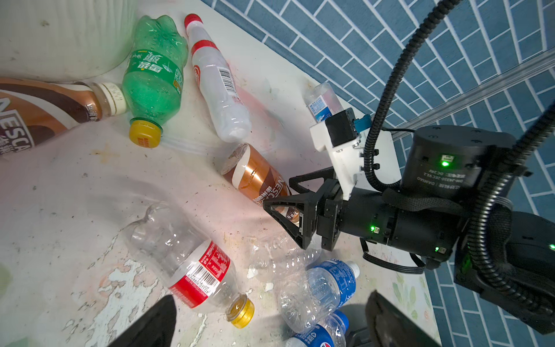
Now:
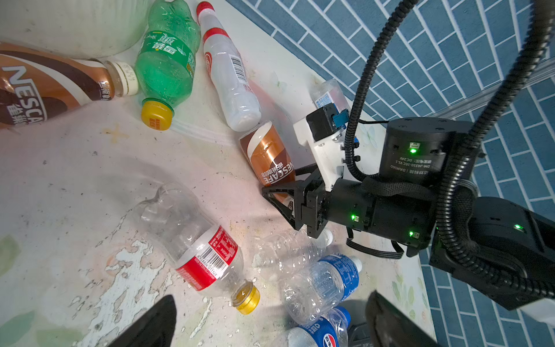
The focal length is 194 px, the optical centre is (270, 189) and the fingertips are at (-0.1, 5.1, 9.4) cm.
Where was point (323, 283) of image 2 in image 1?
[318, 290]
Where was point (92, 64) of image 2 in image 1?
[78, 88]
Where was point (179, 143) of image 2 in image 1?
[170, 158]
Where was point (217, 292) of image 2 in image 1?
[210, 308]
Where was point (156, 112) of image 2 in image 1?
[143, 131]
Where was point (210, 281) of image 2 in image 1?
[202, 298]
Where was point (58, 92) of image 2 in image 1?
[44, 119]
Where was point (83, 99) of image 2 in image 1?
[70, 123]
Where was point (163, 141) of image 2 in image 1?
[153, 158]
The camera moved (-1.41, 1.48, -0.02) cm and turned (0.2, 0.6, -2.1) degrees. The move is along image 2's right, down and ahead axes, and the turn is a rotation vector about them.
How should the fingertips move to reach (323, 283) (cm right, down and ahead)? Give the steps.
Match in image 1: (318, 290)
Lens distortion: small, but non-square pixels can throw off triangulation
Depth by eye ≈ 31.5 cm
Right of the camera ≈ 8.6 cm
Down from the camera ≈ 14.3 cm
Offset = (right, down, depth) − fingertips = (8.6, 14.3, 31.5) − (-0.1, 5.1, 9.4) = (8.7, 9.2, 22.1) cm
If I closed now, would that point be between the fingertips? no
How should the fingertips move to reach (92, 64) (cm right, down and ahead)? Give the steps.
Match in image 1: (78, 88)
Lens distortion: small, but non-square pixels can throw off triangulation
Depth by eye ≈ 19.3 cm
Right of the camera ≈ -17.5 cm
Down from the camera ≈ -11.6 cm
Offset = (right, down, depth) − fingertips = (-17.5, -11.6, 19.3) − (-0.1, 5.1, 9.4) = (-17.4, -16.7, 9.9) cm
If I closed now, would that point be between the fingertips? no
